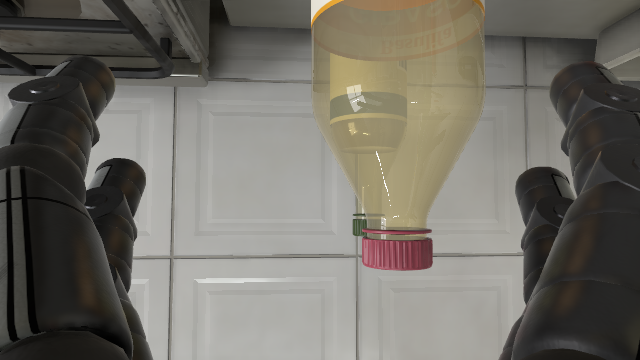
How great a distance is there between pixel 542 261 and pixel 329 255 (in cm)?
45.5

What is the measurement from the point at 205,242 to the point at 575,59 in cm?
58.8

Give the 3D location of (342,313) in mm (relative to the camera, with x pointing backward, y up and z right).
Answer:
(-547, -179, 30)

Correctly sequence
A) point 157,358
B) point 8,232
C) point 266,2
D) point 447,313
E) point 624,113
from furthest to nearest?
1. point 447,313
2. point 157,358
3. point 266,2
4. point 624,113
5. point 8,232

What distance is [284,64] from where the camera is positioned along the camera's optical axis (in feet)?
1.841

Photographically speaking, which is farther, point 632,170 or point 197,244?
point 197,244

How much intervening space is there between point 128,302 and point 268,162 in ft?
1.494

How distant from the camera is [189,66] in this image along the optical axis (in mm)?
471

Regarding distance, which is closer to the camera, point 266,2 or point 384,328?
point 266,2

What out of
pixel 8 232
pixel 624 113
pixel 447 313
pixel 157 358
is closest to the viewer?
pixel 8 232

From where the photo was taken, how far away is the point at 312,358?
54.0 cm

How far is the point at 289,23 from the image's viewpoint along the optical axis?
54.4cm

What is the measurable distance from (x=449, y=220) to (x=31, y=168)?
0.550 m

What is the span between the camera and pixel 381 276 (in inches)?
21.80

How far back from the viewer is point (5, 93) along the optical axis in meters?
0.529

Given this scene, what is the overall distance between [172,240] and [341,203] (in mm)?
229

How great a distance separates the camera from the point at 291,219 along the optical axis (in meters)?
0.549

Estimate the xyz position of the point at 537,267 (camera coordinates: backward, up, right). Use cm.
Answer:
(-10.7, -2.3, 5.7)

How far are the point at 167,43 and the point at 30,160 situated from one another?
0.383m

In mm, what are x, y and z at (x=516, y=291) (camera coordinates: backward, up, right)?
(-568, -155, 273)

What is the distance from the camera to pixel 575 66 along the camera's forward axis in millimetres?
116

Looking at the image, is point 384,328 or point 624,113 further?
point 384,328

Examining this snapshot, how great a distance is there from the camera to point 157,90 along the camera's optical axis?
0.545 metres
